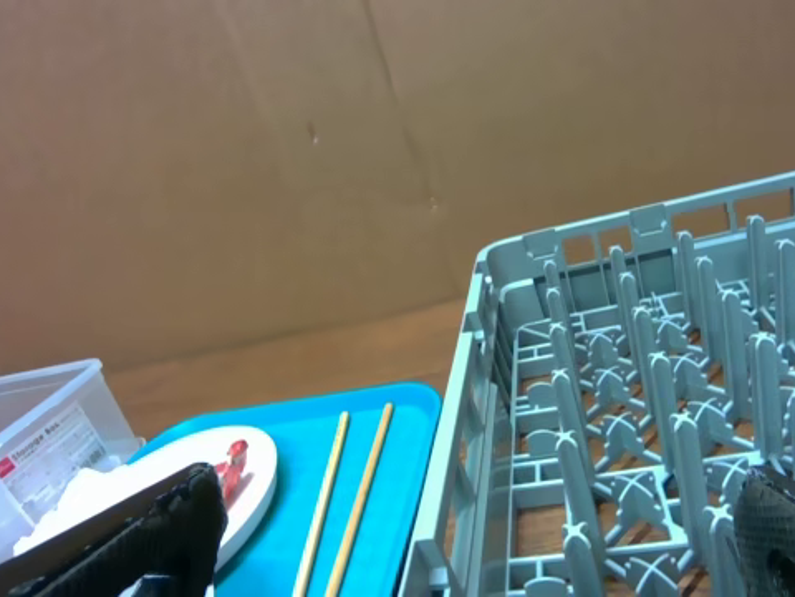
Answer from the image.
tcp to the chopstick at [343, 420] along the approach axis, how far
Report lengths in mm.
about 304 millimetres
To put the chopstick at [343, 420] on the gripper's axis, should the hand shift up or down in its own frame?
down
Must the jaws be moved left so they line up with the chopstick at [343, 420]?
yes
